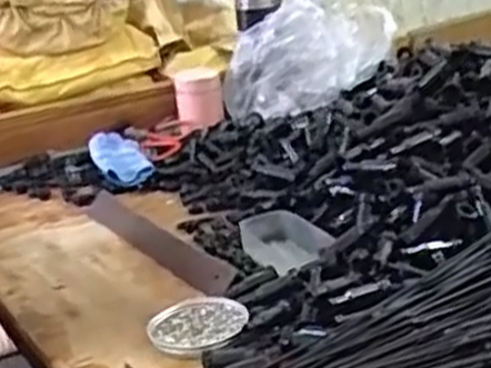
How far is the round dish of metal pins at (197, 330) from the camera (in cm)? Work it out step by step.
Edges: (153, 345), (244, 305)
Actual size ≈ 9.2 cm
Size in the image = sqrt((244 - 153)^2 + (345 - 305)^2) = 99 px
Focal length ≈ 840 px
Distance = focal length * actual size / size in the image = 840 * 9.2 / 99 = 78.1 cm
